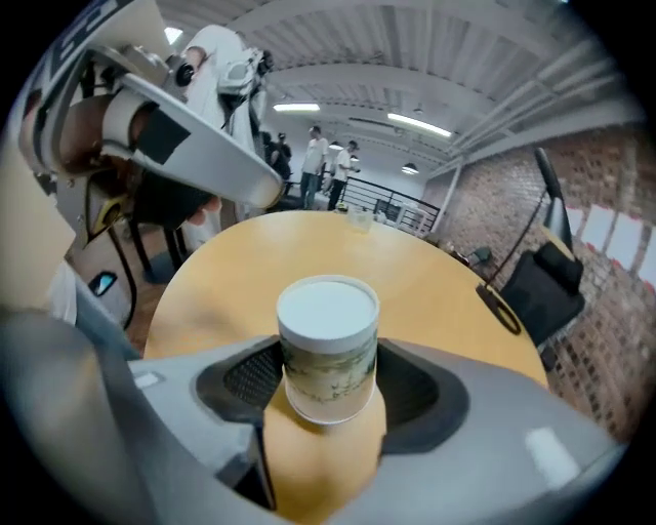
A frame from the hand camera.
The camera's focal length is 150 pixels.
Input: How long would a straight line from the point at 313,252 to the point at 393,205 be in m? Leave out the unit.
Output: 4.57
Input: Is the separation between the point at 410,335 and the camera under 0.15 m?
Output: Nope.
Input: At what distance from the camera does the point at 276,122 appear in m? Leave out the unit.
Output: 3.49
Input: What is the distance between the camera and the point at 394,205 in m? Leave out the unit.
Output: 4.18
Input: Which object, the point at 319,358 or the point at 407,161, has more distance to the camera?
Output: point at 407,161
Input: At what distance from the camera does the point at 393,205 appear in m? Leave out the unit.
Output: 4.19
